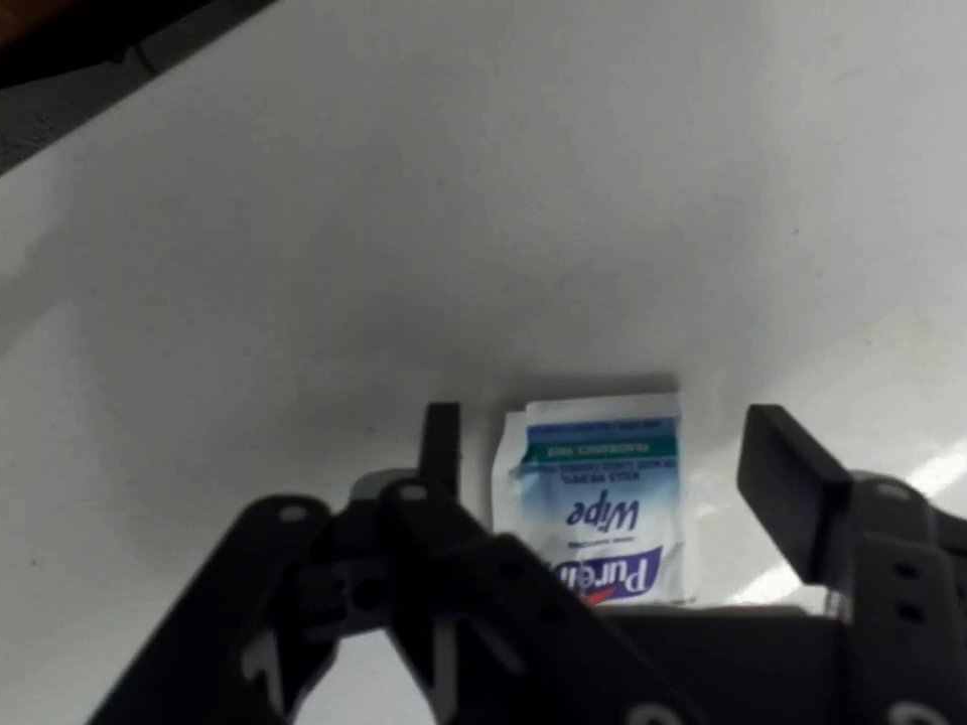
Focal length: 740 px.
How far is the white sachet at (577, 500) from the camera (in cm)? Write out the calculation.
True span ~ 4.4 cm
Opposite edges: (493, 503), (681, 498)
Apparent span = sqrt((681 - 493)**2 + (503 - 498)**2) = 188 px
Distance = focal length * true span / apparent span = 740 * 4.4 / 188 = 17.3 cm
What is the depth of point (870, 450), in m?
0.18
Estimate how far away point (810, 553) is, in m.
0.14
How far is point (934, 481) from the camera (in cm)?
18.3
